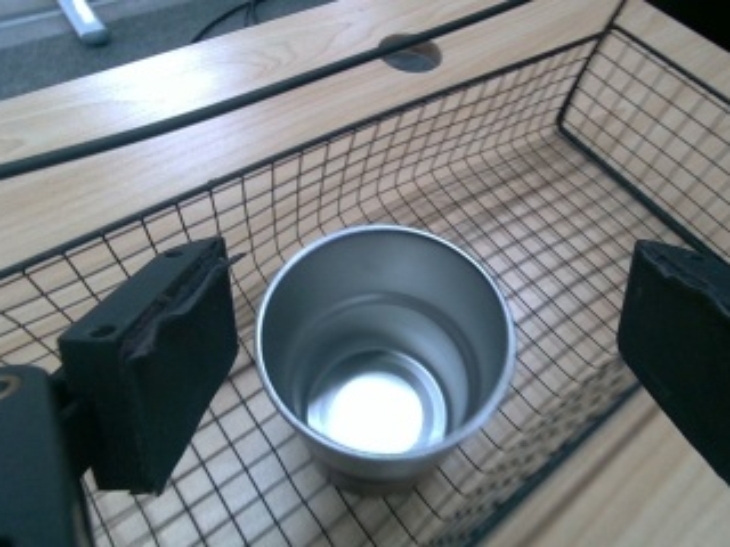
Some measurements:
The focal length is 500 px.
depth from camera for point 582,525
Roughly 0.201 m.
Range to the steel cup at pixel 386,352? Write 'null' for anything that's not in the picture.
Roughly 0.216 m.
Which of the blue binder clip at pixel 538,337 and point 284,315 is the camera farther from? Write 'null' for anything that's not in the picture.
null
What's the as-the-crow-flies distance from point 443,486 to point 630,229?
Roughly 0.192 m.
